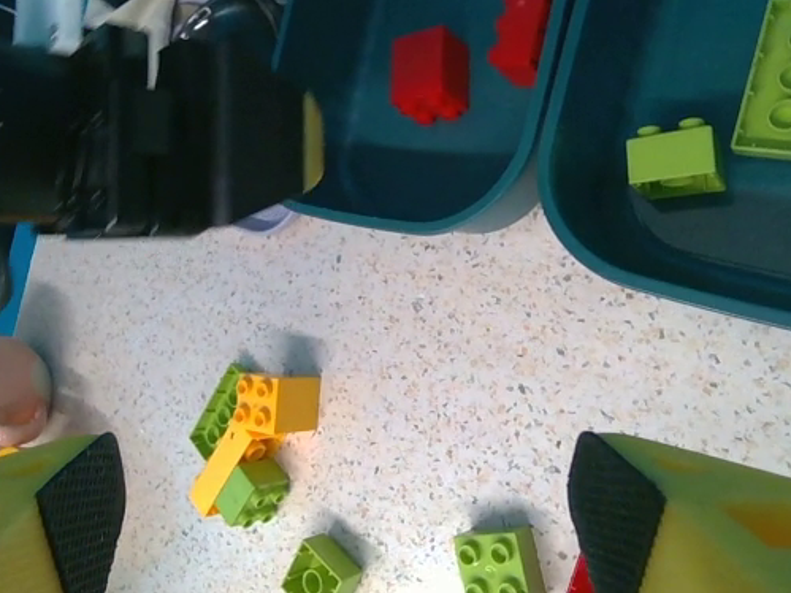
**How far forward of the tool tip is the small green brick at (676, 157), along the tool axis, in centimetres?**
16.6 centimetres from the fingertips.

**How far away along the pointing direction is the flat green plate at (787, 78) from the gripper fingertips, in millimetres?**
About 180 millimetres.

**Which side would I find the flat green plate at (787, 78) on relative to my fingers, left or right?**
From what I can see, right.

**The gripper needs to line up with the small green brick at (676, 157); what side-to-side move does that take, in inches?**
5.2 inches right, more or less.

